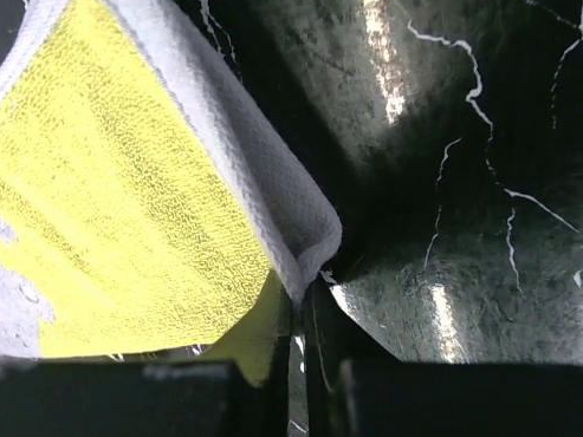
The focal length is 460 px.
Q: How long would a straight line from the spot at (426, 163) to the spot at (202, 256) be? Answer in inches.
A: 3.5 in.
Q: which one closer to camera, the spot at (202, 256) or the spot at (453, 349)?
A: The spot at (453, 349).
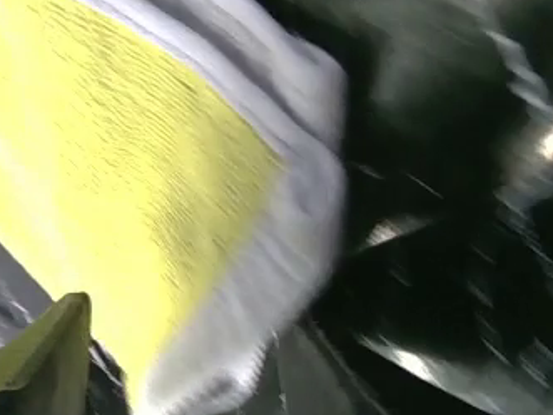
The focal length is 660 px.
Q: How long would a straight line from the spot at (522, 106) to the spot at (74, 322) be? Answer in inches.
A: 3.4 in.
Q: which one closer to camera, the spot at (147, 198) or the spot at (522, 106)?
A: The spot at (522, 106).
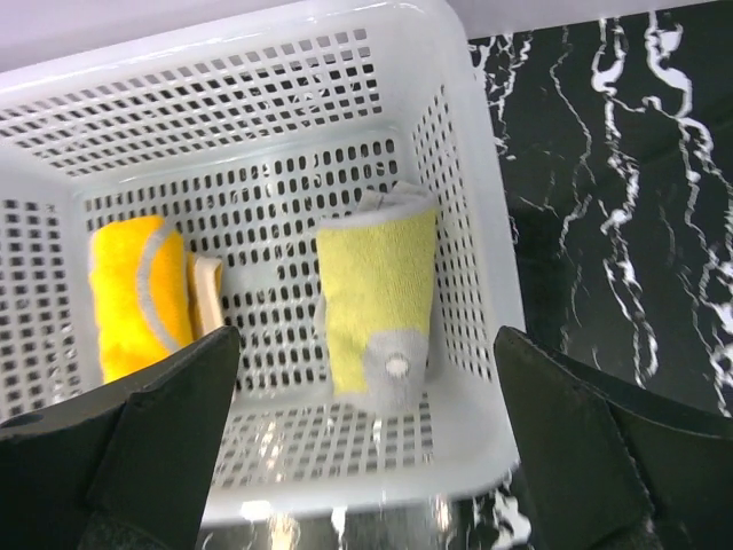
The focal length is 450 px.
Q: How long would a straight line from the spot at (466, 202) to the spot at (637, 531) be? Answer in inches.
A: 7.0 in.
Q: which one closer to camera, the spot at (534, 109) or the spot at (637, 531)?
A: The spot at (637, 531).
